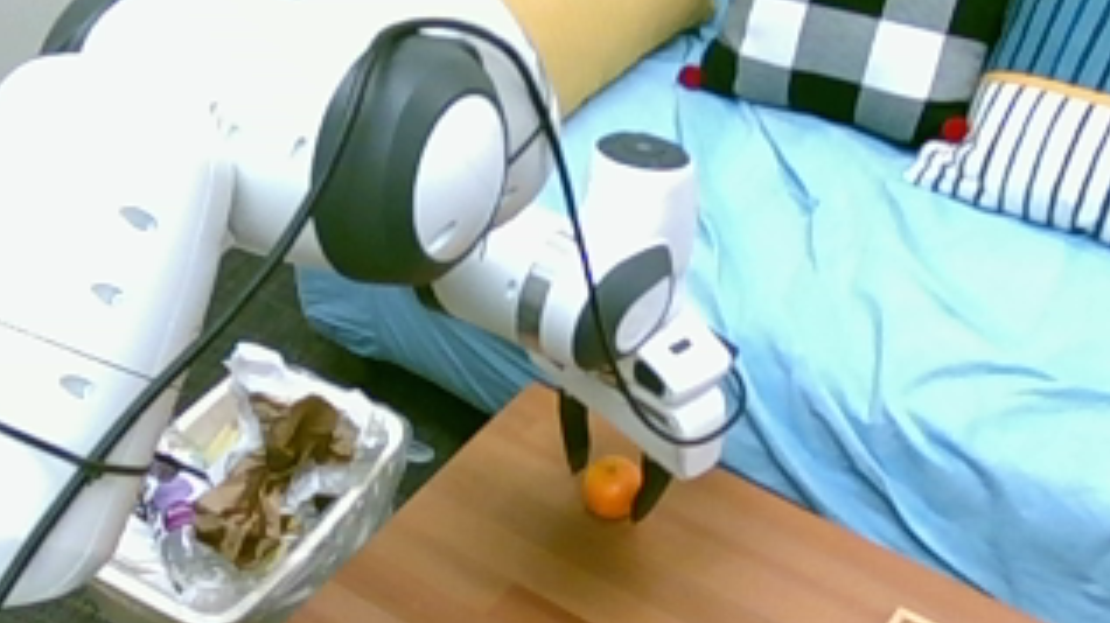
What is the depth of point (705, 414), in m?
1.086
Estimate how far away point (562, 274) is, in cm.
95.8
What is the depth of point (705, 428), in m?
1.093
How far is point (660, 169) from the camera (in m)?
0.978
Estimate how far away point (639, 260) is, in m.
0.965
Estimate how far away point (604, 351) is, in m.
0.964
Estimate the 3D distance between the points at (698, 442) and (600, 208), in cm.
21.7
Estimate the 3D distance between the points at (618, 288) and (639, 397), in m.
0.188
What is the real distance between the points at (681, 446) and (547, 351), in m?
0.169
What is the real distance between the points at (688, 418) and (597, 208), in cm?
18.9
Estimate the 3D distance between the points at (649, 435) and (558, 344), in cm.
18.8
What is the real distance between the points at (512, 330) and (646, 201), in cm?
12.8
